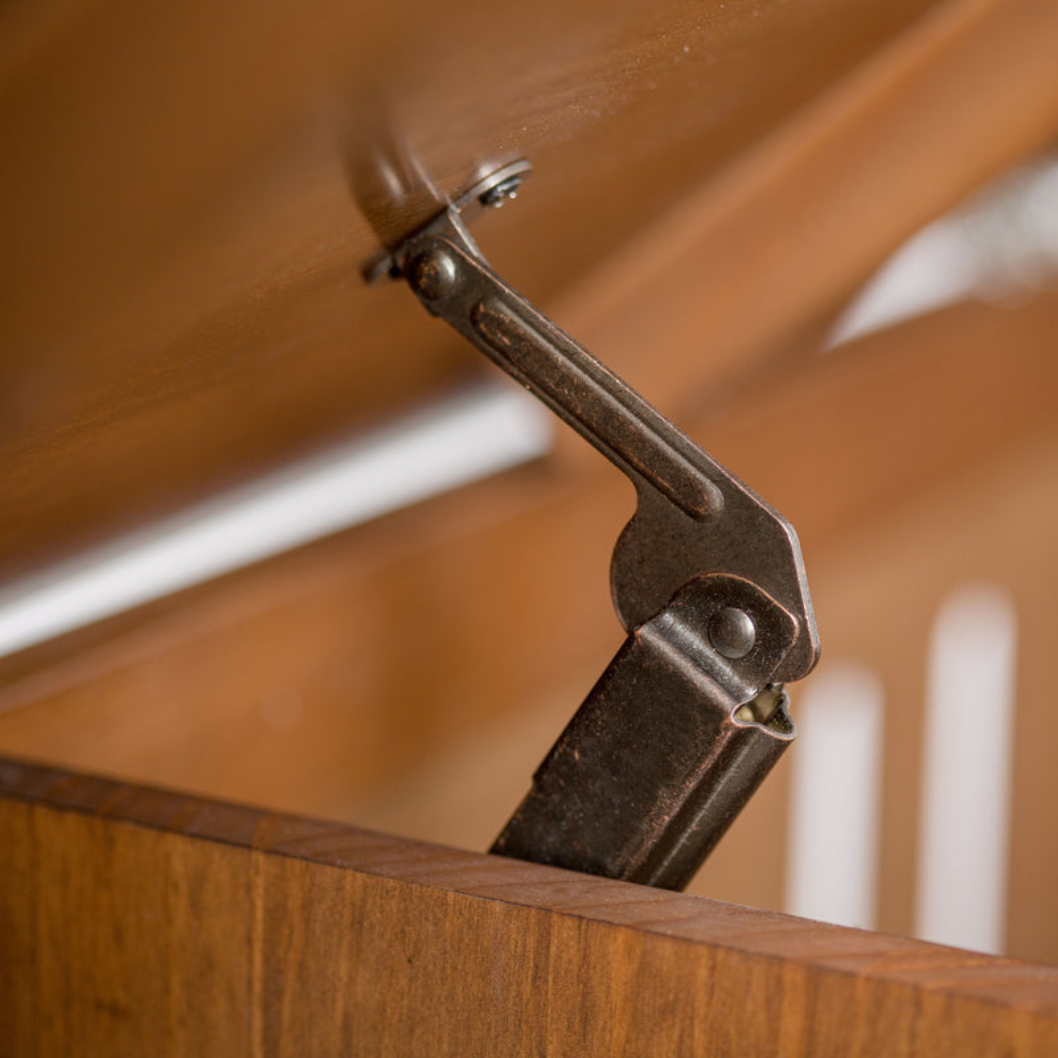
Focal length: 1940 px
How far into the scene is point (151, 105), counting from the camera?
approximately 21.6 cm

Distance from camera to point (634, 798): does it exceed 21 cm?
yes

What's the range from the camera to the folding metal joint?
approximately 32.1 cm

how far away is point (81, 825) from the camera in this shot
approximately 35.5 cm

Give me the range from the camera to point (150, 884).
approximately 34.6 cm

What's the distance between point (150, 884) and the folding metal joint at pixel (661, 591)?
approximately 10.7 cm

